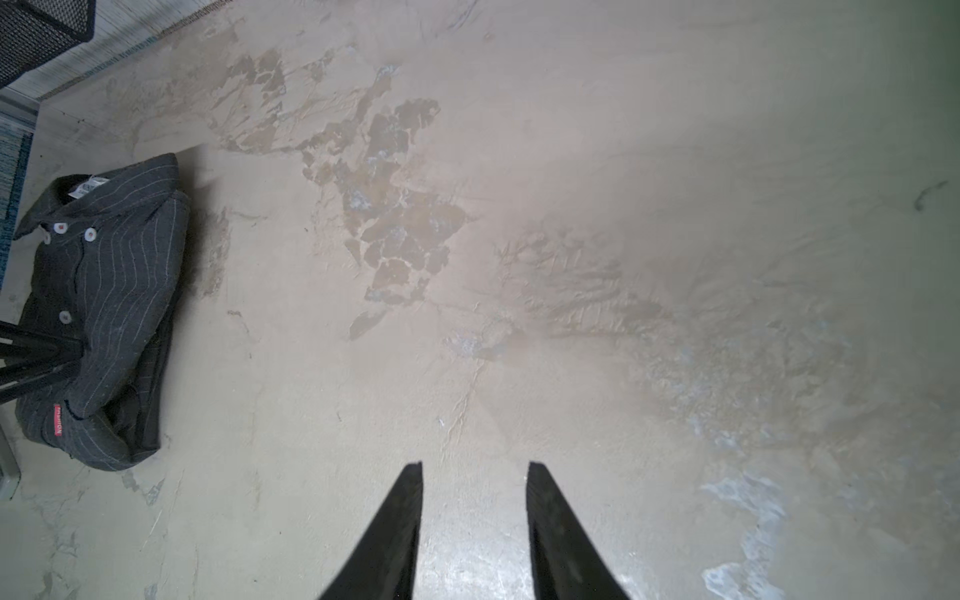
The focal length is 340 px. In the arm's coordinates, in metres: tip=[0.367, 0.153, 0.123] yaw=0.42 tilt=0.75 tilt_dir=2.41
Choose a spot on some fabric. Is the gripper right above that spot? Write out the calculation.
Fabric: pixel (108, 276)
Spot straight below the gripper: (536, 430)
Error right in the picture ≈ -0.375 m
Error up in the picture ≈ 0.112 m
Picture right, in the arm's axes = (cos(yaw), sin(yaw)) = (cos(0.42), sin(0.42)) = (0.913, 0.408)
Picture up, in the arm's axes = (-sin(yaw), cos(yaw)) = (-0.408, 0.913)
Move = error right × picture right + error up × picture up = -0.375 × (0.913, 0.408) + 0.112 × (-0.408, 0.913) = (-0.388, -0.051) m
Goal = tip + move = (0.367, 0.153) + (-0.388, -0.051) = (-0.021, 0.102) m
Distance to move = √((-0.388)² + (-0.051)²) = 0.391 m
Lined up (within 0.02 m)? 0.391 ≥ 0.02, so no
